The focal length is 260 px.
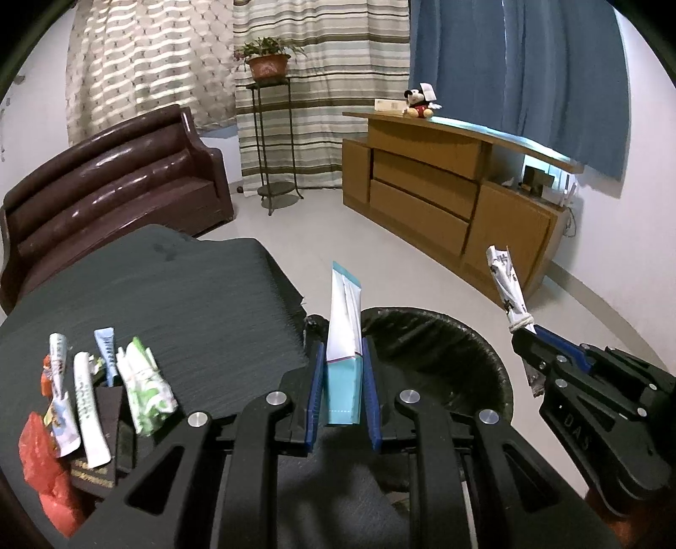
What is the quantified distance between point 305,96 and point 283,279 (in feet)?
5.92

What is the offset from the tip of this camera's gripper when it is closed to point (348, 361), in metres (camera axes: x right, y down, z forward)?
(0.003, -0.002, -0.026)

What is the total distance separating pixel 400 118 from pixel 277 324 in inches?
42.83

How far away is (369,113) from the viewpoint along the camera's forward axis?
1.08m

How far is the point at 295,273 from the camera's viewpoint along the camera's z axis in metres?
1.20

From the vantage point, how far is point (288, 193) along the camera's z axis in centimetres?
183.0

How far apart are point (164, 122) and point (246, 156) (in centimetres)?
77.5

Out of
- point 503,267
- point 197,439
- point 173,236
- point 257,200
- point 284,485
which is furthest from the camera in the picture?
point 257,200

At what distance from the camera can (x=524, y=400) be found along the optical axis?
636mm

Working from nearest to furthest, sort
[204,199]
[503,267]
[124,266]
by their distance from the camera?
1. [503,267]
2. [124,266]
3. [204,199]

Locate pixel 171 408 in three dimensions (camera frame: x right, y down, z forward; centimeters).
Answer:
(-10.6, 7.7, 12.1)

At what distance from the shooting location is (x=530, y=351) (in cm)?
11.8

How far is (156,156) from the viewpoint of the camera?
1388 millimetres

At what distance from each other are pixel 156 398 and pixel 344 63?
2.00m

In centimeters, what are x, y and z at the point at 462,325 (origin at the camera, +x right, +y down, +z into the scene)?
(16.1, 5.5, 31.8)

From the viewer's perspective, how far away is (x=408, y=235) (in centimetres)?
133.3

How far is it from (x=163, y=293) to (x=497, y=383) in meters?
0.39

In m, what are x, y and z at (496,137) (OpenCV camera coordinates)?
(0.521, -0.497, 0.662)

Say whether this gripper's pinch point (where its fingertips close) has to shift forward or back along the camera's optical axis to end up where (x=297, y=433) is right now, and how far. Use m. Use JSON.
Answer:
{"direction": "back", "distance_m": 0.066}

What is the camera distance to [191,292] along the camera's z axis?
0.751ft

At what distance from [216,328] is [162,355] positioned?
5.4 centimetres

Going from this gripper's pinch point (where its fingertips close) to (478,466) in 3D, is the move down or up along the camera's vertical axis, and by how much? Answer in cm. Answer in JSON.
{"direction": "down", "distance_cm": 1.7}

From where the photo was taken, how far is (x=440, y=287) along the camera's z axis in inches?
42.91

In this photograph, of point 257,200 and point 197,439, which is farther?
point 257,200

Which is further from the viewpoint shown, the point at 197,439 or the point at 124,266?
the point at 124,266

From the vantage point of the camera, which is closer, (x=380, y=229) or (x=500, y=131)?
(x=500, y=131)

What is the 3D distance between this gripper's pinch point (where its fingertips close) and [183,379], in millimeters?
123
